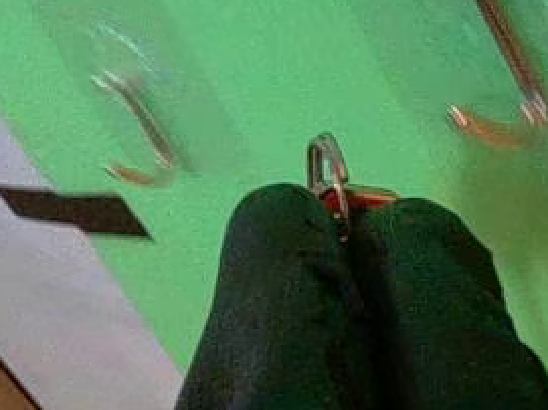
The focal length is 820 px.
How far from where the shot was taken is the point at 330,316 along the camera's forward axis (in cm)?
7.0

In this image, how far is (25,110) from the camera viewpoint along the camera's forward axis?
0.872 ft

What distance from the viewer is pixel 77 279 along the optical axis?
36.5 centimetres

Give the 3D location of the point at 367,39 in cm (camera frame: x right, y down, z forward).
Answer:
(1.6, -2.9, 14.0)

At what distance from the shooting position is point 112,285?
33.9 cm

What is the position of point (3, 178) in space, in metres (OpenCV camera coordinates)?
(-0.116, -0.011, 0.345)

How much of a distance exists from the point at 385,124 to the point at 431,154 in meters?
0.011

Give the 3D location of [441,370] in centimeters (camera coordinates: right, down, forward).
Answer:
(1.4, 1.4, 6.8)

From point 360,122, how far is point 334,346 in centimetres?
9.3

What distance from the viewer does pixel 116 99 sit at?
0.709 ft

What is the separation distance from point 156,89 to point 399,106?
76 millimetres

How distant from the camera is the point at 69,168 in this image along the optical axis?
0.897ft

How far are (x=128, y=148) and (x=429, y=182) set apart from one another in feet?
0.348

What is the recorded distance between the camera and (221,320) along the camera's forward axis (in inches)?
2.91

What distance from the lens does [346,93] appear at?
153 mm

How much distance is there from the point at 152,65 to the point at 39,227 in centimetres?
18.1

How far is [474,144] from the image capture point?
139mm

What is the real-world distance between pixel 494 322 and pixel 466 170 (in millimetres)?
74
